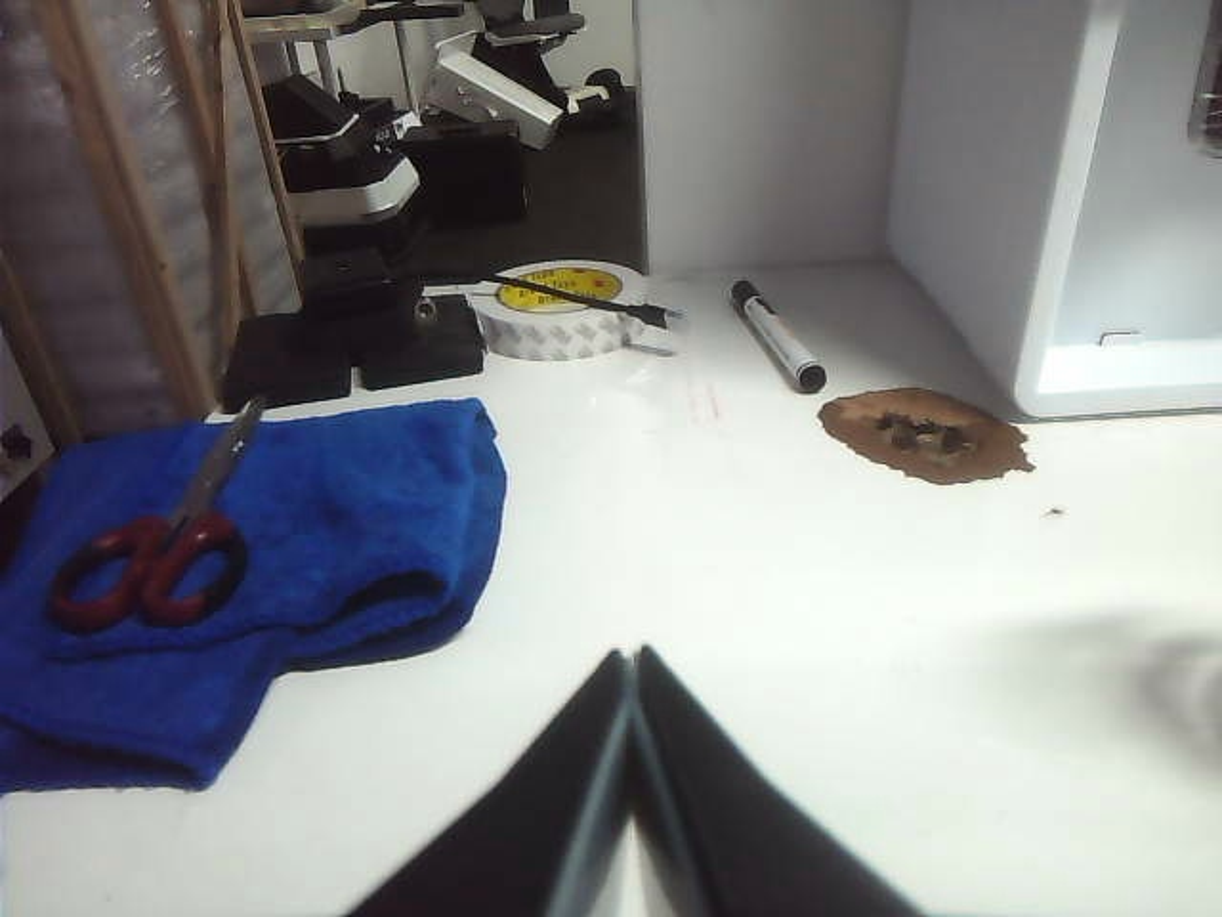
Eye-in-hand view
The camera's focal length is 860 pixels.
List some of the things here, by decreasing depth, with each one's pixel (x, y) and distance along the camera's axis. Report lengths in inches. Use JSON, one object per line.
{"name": "white tape roll", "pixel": [568, 331], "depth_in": 21.2}
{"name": "black cable", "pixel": [650, 314], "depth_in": 21.0}
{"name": "white marker", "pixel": [806, 375], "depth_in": 19.0}
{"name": "brown leaf-like piece", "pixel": [930, 436], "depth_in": 17.3}
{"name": "white box", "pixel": [1053, 191], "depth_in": 15.3}
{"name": "red-handled scissors", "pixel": [159, 551], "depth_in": 13.7}
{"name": "blue towel", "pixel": [371, 535], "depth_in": 13.3}

